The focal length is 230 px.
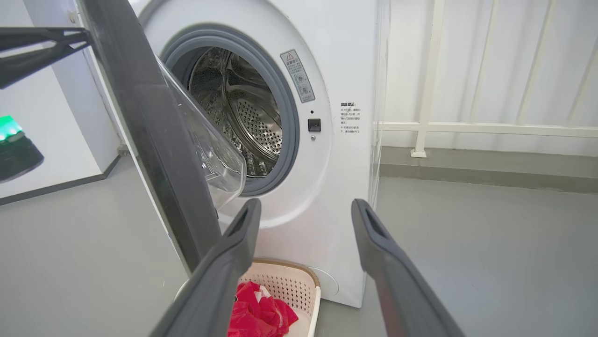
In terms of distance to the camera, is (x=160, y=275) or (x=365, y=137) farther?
(x=160, y=275)

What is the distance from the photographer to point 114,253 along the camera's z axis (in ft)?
2.702

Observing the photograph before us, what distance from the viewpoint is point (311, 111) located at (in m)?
0.381

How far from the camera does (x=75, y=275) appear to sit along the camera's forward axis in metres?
0.741

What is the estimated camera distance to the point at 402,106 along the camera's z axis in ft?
3.510

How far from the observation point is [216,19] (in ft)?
1.204

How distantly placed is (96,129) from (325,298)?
5.187 feet

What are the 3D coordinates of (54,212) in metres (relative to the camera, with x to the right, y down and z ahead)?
(-1.244, 0.236, 1.135)

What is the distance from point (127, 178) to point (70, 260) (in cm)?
65.4

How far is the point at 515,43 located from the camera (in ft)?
2.798

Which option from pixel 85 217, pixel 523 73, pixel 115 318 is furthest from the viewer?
pixel 85 217

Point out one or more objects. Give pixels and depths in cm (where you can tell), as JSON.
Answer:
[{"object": "basket", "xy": [299, 286], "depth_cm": 52.8}, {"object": "white railing", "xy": [467, 126], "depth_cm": 97.0}, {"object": "clothes", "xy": [257, 313]}]

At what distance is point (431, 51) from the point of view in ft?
2.975

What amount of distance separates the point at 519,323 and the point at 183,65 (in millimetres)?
900

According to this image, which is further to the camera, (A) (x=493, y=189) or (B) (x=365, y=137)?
(A) (x=493, y=189)

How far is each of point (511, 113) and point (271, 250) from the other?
1161mm

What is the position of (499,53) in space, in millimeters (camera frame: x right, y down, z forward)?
(820, -459, 883)

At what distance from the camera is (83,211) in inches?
43.53
